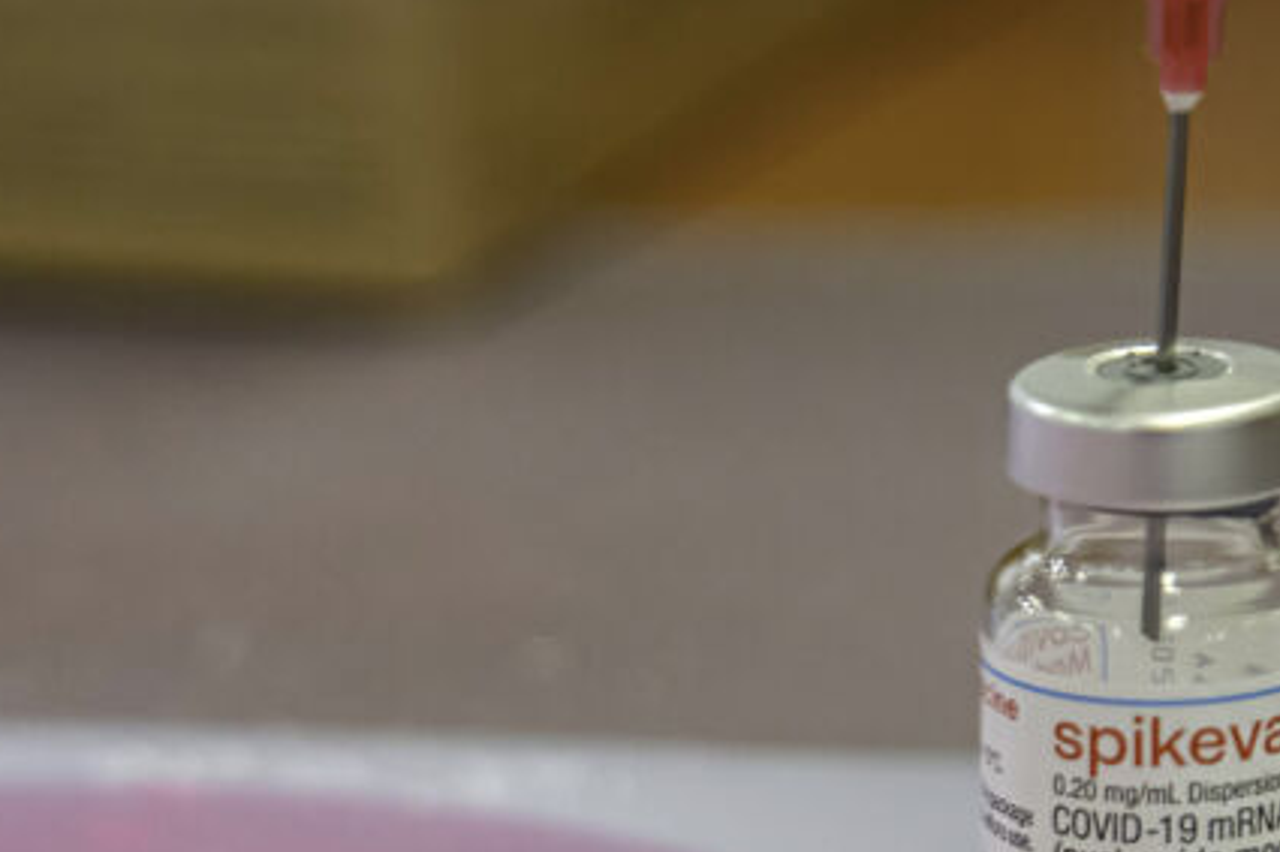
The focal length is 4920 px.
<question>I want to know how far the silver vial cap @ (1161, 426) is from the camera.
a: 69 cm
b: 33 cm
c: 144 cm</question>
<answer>b</answer>
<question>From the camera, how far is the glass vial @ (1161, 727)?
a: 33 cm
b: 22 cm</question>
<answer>a</answer>
